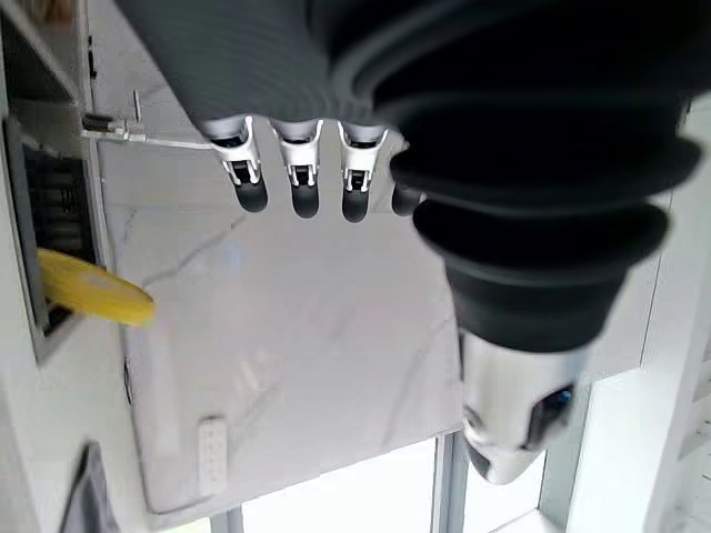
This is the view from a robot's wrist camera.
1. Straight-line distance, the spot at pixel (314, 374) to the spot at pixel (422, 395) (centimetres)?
approximately 39.3 centimetres
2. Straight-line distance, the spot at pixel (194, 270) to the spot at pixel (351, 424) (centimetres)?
approximately 62.5 centimetres
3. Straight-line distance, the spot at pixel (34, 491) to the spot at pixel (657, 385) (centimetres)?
approximately 189.7 centimetres
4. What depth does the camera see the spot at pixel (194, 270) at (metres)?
approximately 0.778 metres
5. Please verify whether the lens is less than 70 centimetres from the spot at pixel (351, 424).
nope
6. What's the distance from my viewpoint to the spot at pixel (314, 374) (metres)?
approximately 0.953 metres
